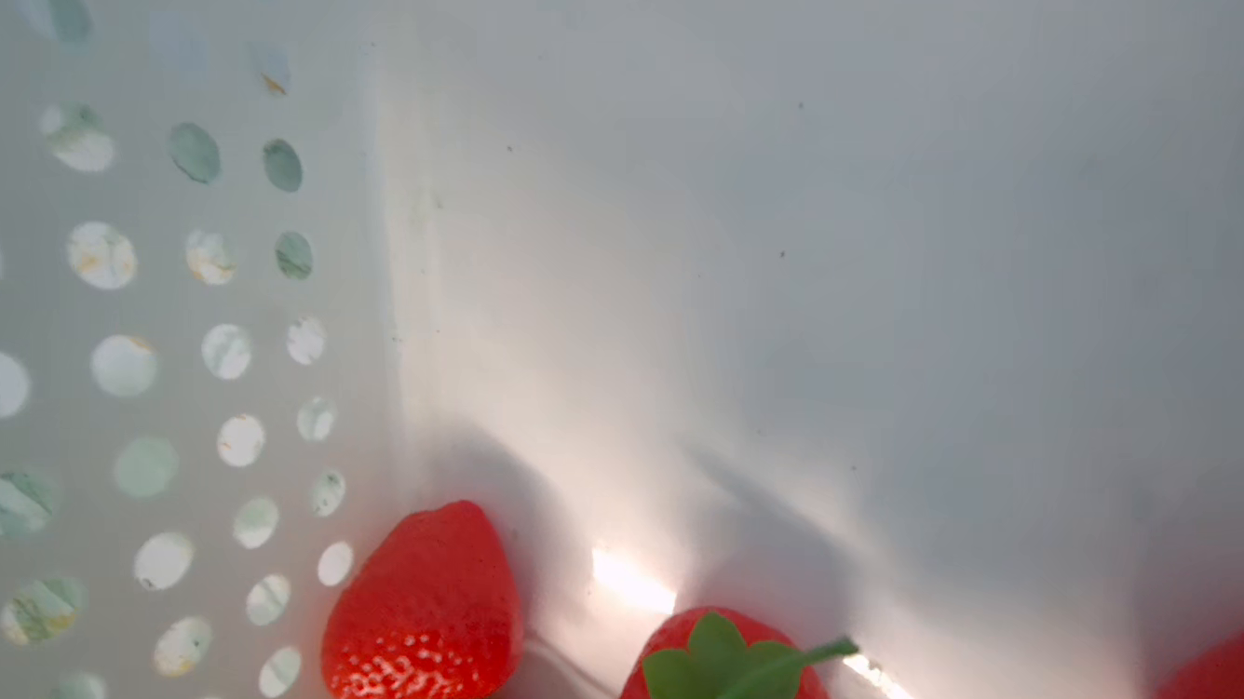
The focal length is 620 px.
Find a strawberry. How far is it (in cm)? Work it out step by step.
Position in the image: (424, 623)
Opposite edges: (323, 641), (516, 587)
Size in pixels = √((516 − 323)² + (641 − 587)²) = 200 px
Actual size ≈ 4.1 cm
Distance = focal length × actual size ÷ size in pixels = 620 × 4.1 ÷ 200 = 12.7 cm
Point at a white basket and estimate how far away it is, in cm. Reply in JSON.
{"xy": [920, 270], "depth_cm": 11.0}
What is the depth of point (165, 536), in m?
0.11
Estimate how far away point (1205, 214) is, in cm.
9.8
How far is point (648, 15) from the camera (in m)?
0.11
